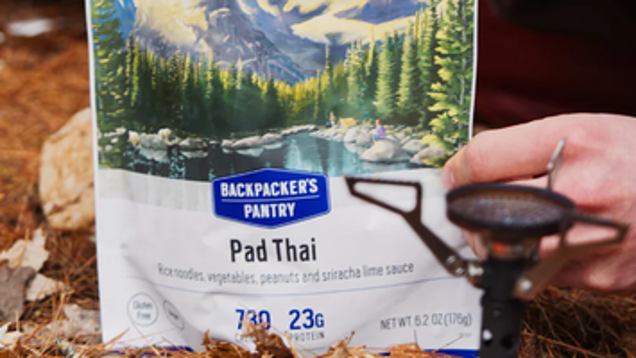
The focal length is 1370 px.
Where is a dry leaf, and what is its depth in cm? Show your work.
Pixel: (68, 174)
Edges: (65, 230), (79, 111)
Span in pixels = sqrt((79 - 65)^2 + (230 - 111)^2) = 120 px
Physical span ≈ 6.4 cm
Depth = focal length * physical span / span in pixels = 1370 * 6.4 / 120 = 73.1 cm
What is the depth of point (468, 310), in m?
0.62
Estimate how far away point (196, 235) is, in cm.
61.5
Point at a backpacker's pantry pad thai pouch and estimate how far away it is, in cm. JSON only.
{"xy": [276, 127], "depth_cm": 61.7}
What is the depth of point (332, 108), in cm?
61.9
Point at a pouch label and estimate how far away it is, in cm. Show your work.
Pixel: (271, 197)
Edges: (212, 199), (326, 196)
Span in pixels = sqrt((326 - 212)^2 + (199 - 196)^2) = 114 px
Physical span ≈ 5.1 cm
Depth = focal length * physical span / span in pixels = 1370 * 5.1 / 114 = 61.3 cm
